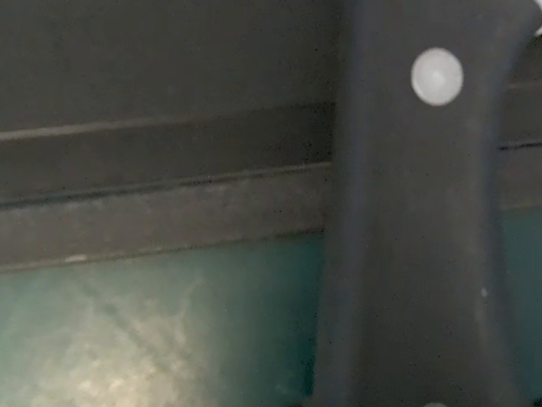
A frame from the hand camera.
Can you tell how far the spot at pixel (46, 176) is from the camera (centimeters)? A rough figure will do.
10 cm
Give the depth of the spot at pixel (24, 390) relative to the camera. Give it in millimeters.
109 mm
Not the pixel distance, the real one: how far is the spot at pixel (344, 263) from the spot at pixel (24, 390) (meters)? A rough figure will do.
0.06 m
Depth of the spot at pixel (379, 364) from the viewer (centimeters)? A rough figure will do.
8 cm
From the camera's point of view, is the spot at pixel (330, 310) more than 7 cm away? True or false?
True
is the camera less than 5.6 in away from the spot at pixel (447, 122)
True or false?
True
